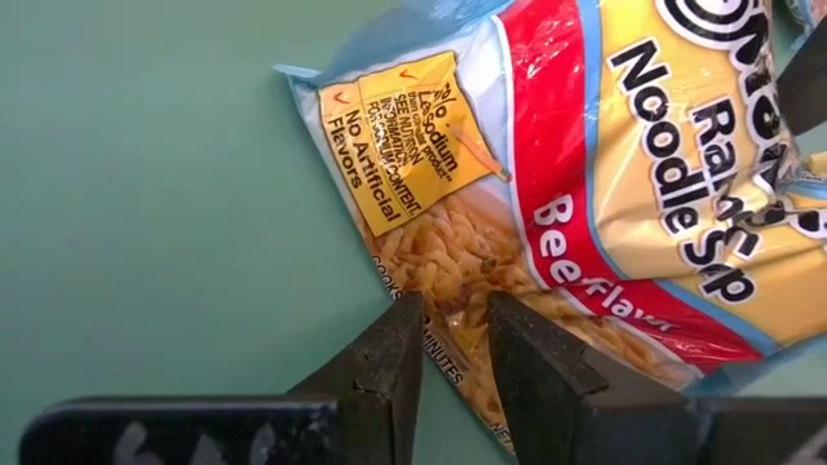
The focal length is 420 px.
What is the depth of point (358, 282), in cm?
10.1
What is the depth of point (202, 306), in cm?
8.4
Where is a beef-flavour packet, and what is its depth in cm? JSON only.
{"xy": [552, 140], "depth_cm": 8.2}
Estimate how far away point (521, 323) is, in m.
0.085
